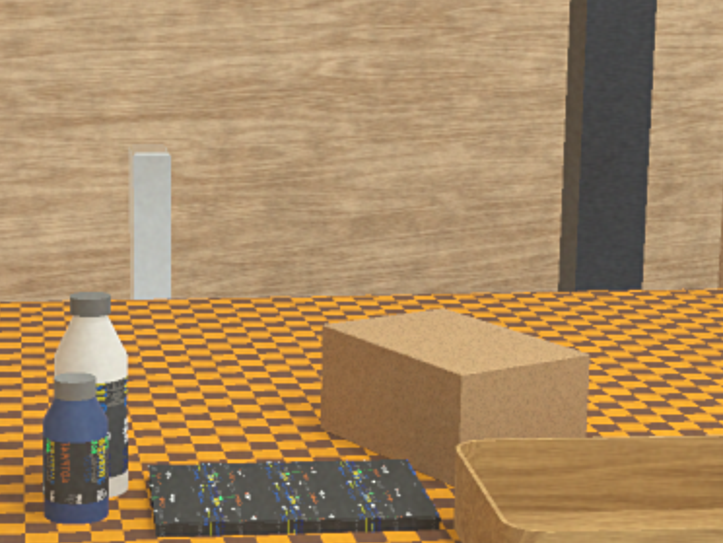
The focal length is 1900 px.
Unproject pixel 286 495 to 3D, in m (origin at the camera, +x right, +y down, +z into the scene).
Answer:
(-0.055, 0.164, 1.396)

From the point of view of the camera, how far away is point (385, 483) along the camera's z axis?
4.688ft

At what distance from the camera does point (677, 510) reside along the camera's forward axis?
55.31 inches

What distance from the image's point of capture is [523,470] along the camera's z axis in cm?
138.6

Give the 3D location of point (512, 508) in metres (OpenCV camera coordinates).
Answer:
(0.110, 0.173, 1.391)

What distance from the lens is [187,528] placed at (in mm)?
1331

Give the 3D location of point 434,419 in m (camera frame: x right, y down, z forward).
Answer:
(0.056, 0.114, 1.468)

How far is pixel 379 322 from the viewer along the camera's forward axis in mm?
1599

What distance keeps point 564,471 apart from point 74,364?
0.37 m

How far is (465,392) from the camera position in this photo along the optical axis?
56.63 inches

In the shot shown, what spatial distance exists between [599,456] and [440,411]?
135mm

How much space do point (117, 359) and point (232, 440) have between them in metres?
0.20

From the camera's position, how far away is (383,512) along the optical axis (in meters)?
1.36

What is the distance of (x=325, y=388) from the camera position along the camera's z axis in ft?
5.22

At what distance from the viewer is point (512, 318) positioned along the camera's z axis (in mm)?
2034
